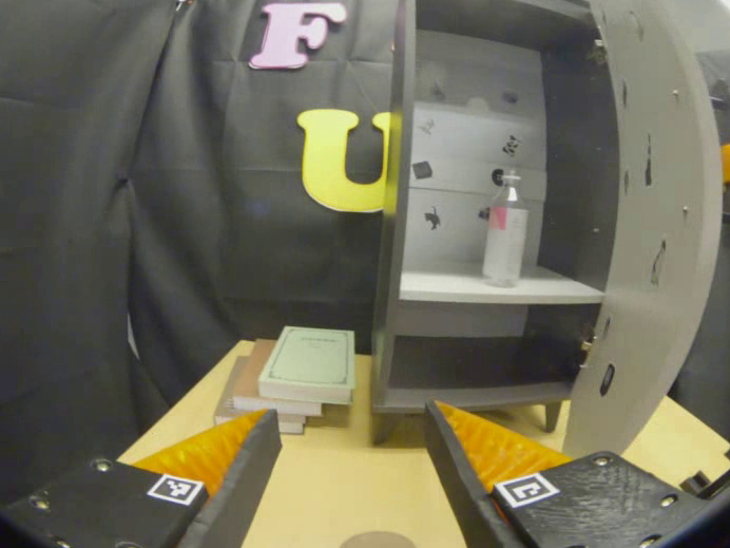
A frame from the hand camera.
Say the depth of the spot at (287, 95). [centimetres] About 81.0 centimetres
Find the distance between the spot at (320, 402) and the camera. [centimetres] About 57.9 centimetres
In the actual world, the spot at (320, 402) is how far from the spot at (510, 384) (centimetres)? About 35.2 centimetres
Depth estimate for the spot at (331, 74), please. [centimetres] About 80.9 centimetres
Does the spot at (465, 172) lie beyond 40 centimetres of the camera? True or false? True
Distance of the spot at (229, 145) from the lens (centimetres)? About 81.8 centimetres
